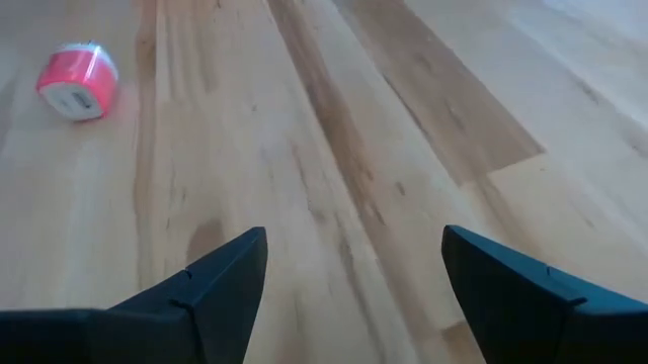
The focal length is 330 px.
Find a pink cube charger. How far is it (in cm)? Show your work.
Location: (79, 76)
Edge pixels: (62, 114), (101, 46)
Span in the image = √((101 - 62)² + (114 - 46)²) = 78 px
Real span ≈ 4.6 cm
Distance = focal length · real span / span in the image = 330 · 4.6 / 78 = 19.5 cm
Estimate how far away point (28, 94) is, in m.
0.23
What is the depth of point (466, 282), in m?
0.09
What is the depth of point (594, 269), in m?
0.11
